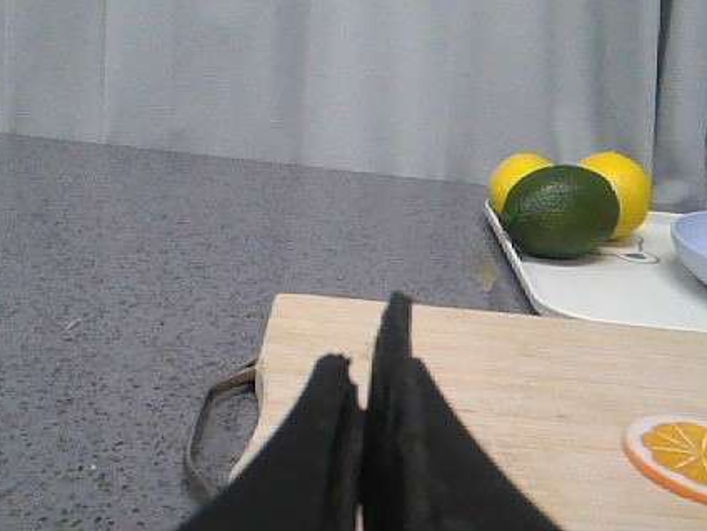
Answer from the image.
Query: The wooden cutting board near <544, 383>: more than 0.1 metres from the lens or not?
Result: yes
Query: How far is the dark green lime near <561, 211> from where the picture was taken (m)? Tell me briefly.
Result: 0.546 metres or so.
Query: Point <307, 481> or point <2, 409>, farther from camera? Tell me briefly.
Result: Point <2, 409>.
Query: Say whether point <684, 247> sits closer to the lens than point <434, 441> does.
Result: no
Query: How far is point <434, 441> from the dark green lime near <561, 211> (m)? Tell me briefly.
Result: Best guess: 0.474 metres.
